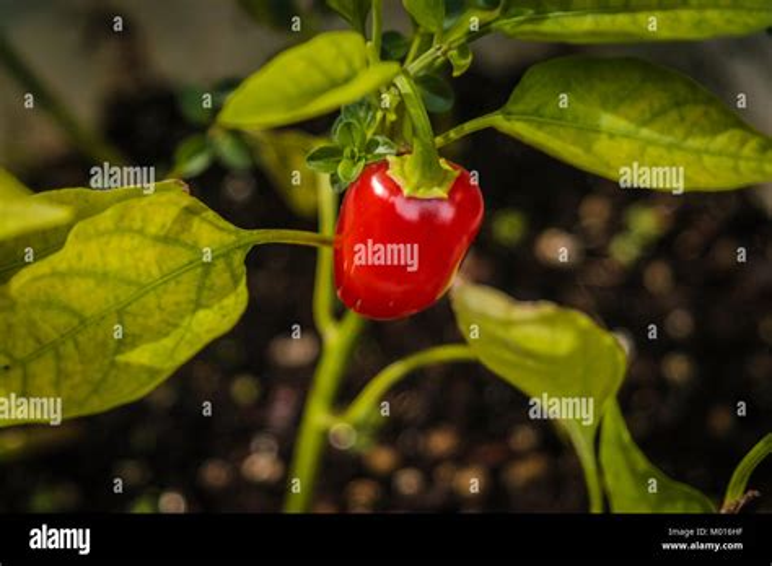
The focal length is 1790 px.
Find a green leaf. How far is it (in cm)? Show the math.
Pixel: (546, 360)
Edges: (464, 283), (601, 508)
Span in pixels = √((601 - 464)² + (508 - 283)²) = 263 px
Physical span ≈ 6.6 cm
Distance from the camera = focal length · physical span / span in pixels = 1790 · 6.6 / 263 = 44.9 cm
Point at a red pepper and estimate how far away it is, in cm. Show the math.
Pixel: (401, 243)
Edges: (341, 300), (469, 176)
Span in pixels = √((469 - 341)² + (300 - 176)²) = 178 px
Physical span ≈ 4.0 cm
Distance from the camera = focal length · physical span / span in pixels = 1790 · 4.0 / 178 = 40.2 cm
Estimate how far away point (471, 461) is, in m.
0.651
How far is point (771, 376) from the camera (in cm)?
66.5
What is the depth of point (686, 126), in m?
0.402
